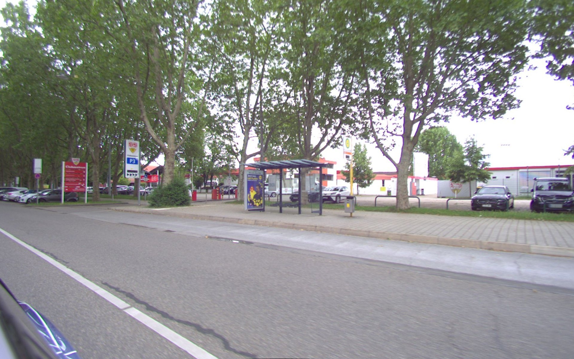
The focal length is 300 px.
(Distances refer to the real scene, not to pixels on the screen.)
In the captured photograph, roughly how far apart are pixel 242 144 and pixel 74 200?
59.0ft

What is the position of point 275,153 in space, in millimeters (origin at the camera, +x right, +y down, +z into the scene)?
(-1180, -3955, 48409)

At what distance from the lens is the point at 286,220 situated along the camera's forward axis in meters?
12.3

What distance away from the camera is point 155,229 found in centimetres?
1143

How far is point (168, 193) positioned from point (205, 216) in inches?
284

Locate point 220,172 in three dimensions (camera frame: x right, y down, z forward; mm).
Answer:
(-12607, -1246, 60261)

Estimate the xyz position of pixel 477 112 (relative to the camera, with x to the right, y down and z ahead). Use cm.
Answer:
(1045, -343, 1600)

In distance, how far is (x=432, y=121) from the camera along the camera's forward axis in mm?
22371

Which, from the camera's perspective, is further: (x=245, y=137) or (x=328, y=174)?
(x=328, y=174)

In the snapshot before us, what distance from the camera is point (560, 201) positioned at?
1574cm

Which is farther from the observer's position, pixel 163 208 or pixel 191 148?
pixel 191 148

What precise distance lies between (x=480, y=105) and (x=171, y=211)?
67.2 feet

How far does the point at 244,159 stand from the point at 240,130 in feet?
15.7

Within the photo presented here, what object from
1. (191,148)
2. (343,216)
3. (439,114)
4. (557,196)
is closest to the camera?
(343,216)

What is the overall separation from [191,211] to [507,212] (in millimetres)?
16593

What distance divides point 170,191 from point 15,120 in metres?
40.4

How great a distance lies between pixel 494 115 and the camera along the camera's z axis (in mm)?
19520

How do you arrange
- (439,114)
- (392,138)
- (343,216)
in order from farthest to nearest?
(439,114), (392,138), (343,216)

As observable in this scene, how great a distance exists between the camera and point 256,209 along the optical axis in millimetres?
15582

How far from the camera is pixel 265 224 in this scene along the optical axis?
39.8ft

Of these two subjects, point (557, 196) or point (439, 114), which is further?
point (439, 114)

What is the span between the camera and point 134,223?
43.4ft

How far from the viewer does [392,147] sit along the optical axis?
20.3 metres
